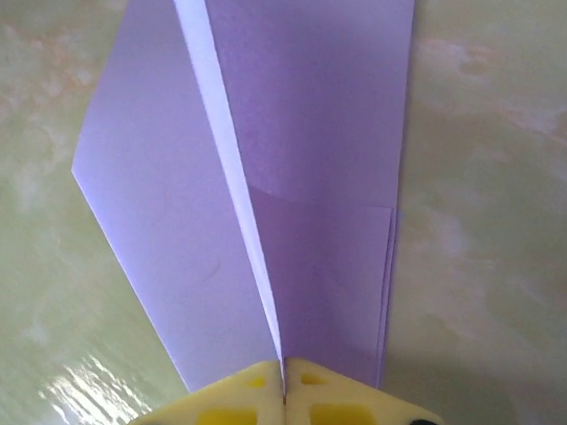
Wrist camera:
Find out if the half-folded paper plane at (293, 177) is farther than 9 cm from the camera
Yep
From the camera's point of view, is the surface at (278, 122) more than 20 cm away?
Nope
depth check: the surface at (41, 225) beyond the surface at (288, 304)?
Yep
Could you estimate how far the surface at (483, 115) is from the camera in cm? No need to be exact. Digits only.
11
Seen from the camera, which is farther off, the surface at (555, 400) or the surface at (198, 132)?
surface at (198, 132)
